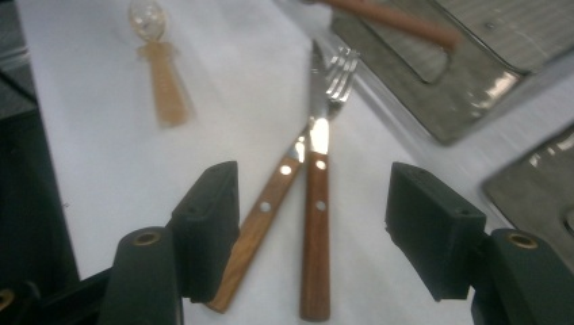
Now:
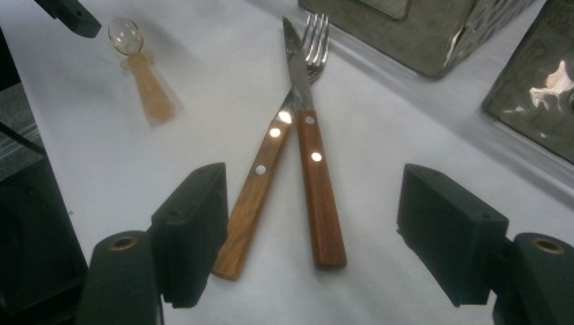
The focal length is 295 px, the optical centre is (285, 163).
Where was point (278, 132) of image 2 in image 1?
[288, 170]
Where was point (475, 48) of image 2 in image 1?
[489, 121]
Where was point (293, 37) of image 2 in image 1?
[318, 65]
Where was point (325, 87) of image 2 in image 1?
[341, 126]
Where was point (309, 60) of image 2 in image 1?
[330, 93]
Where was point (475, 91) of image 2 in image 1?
[479, 166]
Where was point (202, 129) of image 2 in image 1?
[212, 143]
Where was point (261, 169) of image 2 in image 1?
[266, 207]
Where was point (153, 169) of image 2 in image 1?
[157, 177]
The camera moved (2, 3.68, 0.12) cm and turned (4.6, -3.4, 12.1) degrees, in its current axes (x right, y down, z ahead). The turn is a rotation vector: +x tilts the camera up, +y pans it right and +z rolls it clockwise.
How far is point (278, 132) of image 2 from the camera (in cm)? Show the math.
Match in image 1: (288, 170)
Lens distortion: small
With the camera's turn undone = (288, 170) rotated by (-4.6, 3.4, -12.1) degrees = (309, 191)
Parallax in y = 191 - 132 = 59 px
Pixels from centre = 191 - 163 = 28 px
Depth = (focal length · move down - pixels from centre · move ahead) / parallax = (295 · 3.68 - 28 · 0.12) / 59 = (1085.6 - 3.36) / 59 = 1082.24 / 59 = 18.3 cm
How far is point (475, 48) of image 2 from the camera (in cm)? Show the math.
Match in image 1: (489, 121)
Lens distortion: small
With the camera's turn undone = (489, 121) rotated by (-4.6, 3.4, -12.1) degrees = (501, 99)
Parallax in y = 99 - 48 = 51 px
Pixels from centre = 99 - 163 = -64 px
Depth = (focal length · move down - pixels from centre · move ahead) / parallax = (295 · 3.68 - (-64) · 0.12) / 51 = (1085.6 - (-7.68)) / 51 = 1093.28 / 51 = 21.4 cm
